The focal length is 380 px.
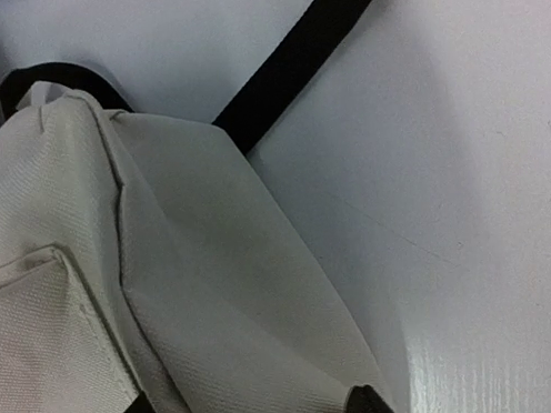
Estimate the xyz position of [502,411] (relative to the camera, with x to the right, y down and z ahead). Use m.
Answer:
(0.105, 0.093, 0.137)

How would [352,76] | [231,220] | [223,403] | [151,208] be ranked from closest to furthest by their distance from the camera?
[223,403] → [151,208] → [231,220] → [352,76]

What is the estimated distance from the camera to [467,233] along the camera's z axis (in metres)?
0.145

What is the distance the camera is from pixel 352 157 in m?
0.160

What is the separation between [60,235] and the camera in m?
0.096

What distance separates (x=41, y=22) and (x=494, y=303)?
1.073ft

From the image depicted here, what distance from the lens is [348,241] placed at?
160mm

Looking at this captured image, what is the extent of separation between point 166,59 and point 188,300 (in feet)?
0.467

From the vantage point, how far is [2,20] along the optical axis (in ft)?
0.786

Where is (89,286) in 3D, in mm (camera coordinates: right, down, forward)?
(-48, 21, 90)

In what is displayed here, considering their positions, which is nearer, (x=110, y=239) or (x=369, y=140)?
(x=110, y=239)

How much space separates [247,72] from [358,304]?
0.385 ft

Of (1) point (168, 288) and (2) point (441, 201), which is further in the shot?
(2) point (441, 201)

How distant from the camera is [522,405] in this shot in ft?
0.440

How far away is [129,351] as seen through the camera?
7.8 cm

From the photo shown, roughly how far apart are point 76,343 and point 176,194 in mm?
60

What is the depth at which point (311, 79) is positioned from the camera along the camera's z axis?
0.165m
